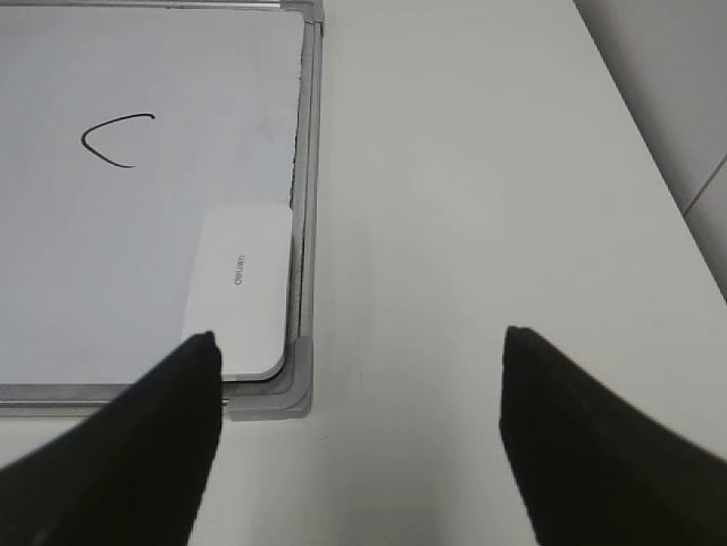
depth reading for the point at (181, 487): 9.6 centimeters
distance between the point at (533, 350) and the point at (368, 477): 24.2 centimeters
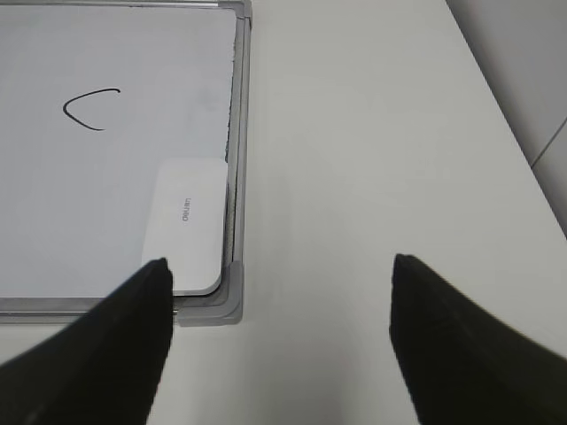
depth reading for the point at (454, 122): 48.9 centimeters
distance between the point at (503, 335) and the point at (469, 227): 34.7 centimeters
